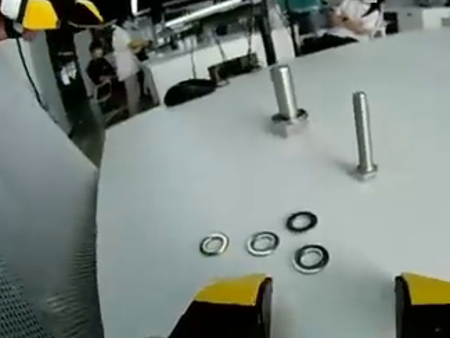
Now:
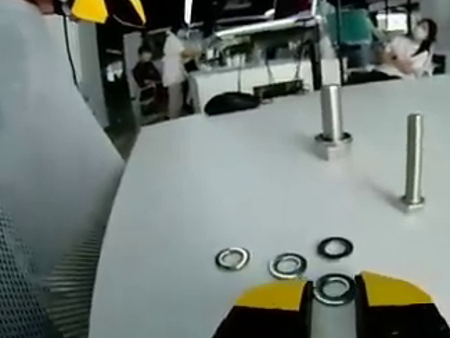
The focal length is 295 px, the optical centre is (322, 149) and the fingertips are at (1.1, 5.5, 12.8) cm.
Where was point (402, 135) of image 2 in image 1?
[350, 112]
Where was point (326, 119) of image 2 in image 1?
[280, 100]
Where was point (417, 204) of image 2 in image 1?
[371, 172]
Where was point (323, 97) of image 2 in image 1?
[275, 80]
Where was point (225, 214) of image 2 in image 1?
[198, 203]
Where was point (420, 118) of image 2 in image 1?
[364, 97]
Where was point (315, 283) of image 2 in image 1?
[289, 256]
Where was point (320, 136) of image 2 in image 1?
[277, 116]
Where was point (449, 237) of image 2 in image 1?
[403, 200]
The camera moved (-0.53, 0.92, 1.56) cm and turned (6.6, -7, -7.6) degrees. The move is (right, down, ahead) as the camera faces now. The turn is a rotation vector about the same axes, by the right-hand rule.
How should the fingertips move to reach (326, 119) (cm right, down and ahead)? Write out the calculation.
In image 1: (280, 100)
Lens distortion: too large to triangulate
Depth ≈ 26.1 cm
Right of the camera = (x − centre x) × depth / focal length = (326 − 322) × 26.1 / 295 = 0.4 cm
Down from the camera = (y − centre y) × depth / focal length = (119 − 149) × 26.1 / 295 = -2.7 cm
Offset = (right, down, depth) − fingertips = (0.4, -2.7, 26.1) − (1.1, 5.5, 12.8) = (-0.7, -8.2, 13.3) cm
Would the fingertips close on that exact spot? no
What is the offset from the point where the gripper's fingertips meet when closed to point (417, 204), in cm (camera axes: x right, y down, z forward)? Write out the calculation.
In image 1: (371, 172)
Lens distortion: too large to triangulate
Depth ≈ 17.0 cm
Right of the camera ≈ 5.7 cm
Down from the camera ≈ 3.3 cm
Offset = (right, down, depth) − fingertips = (5.7, 3.3, 17.0) − (1.1, 5.5, 12.8) = (4.6, -2.2, 4.2) cm
Would the fingertips close on that exact spot? no
